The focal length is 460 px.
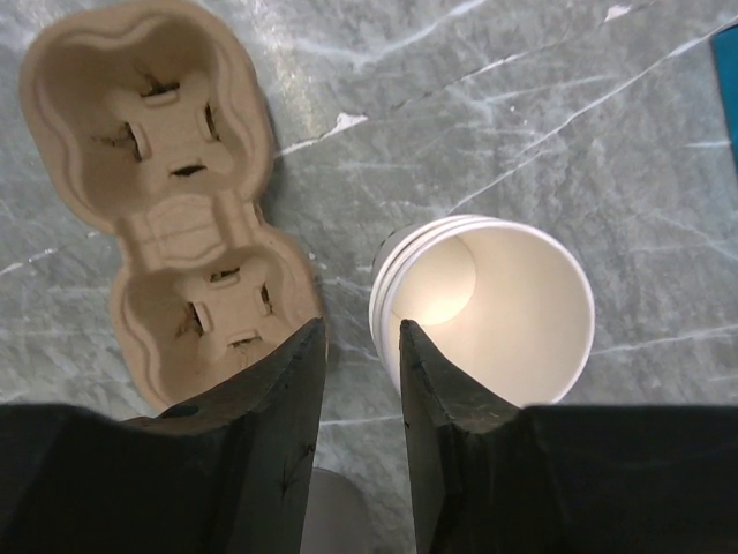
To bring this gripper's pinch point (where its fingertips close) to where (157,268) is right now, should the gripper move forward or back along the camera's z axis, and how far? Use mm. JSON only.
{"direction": "forward", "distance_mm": 92}

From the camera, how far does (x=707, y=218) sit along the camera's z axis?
0.340m

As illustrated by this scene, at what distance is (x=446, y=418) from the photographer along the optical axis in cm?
7.2

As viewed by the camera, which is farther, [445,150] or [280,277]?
[445,150]

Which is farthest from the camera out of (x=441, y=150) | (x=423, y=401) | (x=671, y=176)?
(x=671, y=176)

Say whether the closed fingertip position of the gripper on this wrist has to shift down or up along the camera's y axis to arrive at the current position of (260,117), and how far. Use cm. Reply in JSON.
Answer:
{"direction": "up", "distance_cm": 9.6}

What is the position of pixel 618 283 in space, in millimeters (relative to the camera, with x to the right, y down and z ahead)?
(183, 7, 342)

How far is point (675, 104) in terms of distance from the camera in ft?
1.048

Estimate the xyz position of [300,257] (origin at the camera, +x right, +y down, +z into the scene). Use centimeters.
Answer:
(-4.1, -0.9, 24.2)

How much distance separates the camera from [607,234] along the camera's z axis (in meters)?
0.333

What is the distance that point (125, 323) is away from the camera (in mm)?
234

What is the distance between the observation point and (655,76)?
12.34 inches

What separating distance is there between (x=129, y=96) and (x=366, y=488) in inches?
12.23

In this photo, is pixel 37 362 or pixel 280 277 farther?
pixel 37 362

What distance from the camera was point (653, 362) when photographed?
36.0 cm

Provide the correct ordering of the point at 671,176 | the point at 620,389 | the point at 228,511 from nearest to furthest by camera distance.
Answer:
the point at 228,511, the point at 671,176, the point at 620,389

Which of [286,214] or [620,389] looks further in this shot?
[620,389]

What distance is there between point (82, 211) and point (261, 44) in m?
0.146

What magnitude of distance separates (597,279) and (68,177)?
1.120 ft

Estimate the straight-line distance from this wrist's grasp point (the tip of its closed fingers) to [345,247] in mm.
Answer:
167

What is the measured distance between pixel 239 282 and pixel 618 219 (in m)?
0.271

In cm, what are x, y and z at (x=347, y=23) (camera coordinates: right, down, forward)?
(-1.9, -15.8, 28.3)

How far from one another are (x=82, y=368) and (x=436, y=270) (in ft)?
0.817

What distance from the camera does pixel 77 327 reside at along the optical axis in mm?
299

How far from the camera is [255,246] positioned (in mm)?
243

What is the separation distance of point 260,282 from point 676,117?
0.312m

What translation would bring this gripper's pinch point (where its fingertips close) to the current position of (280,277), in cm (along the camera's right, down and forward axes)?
(-4.7, -1.7, 9.6)
